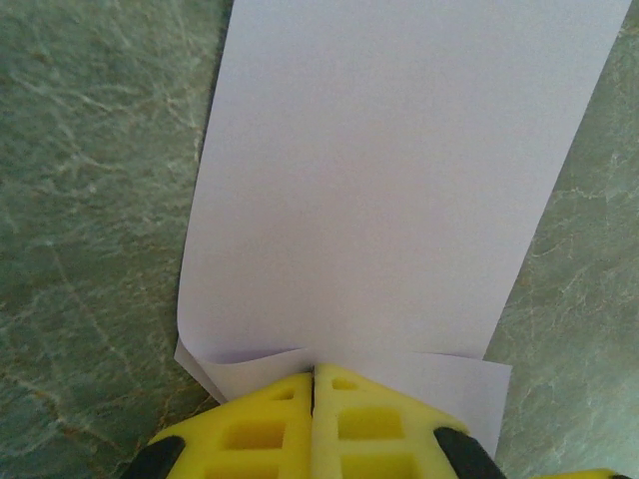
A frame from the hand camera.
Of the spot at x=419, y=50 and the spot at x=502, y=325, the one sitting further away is the spot at x=502, y=325.
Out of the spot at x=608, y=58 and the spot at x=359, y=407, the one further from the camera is the spot at x=608, y=58.
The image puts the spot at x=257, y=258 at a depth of 7.7 cm.
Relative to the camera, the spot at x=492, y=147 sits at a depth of 10.2 cm.
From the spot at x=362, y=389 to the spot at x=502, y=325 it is 7.4 cm.
